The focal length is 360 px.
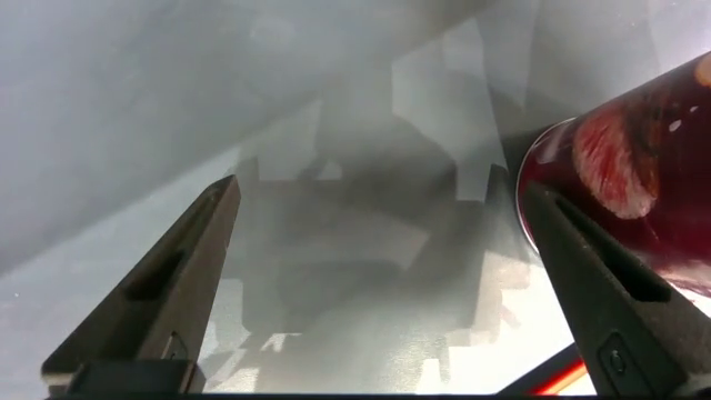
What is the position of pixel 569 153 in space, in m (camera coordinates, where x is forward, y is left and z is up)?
(0.116, -0.068, 0.017)

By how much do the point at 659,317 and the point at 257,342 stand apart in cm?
12.0

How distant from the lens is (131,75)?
148 millimetres

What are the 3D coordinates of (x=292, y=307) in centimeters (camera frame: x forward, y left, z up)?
(13.8, 2.4, -3.8)

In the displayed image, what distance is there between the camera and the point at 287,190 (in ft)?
0.469

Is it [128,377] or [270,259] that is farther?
[270,259]

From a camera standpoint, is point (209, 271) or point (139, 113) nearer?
point (209, 271)

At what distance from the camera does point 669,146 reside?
3.21 inches

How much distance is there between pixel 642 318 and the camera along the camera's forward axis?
0.073m

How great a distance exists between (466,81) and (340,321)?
10.8 cm

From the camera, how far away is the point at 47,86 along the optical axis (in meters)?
0.146

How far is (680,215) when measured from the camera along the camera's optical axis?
7.9cm

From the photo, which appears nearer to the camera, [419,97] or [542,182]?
[542,182]

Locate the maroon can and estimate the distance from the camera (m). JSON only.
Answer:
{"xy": [657, 167], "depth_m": 0.083}

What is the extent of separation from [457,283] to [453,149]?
0.053 metres

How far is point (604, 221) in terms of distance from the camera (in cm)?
10.1

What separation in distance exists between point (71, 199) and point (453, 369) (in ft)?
0.534

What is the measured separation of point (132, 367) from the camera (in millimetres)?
64
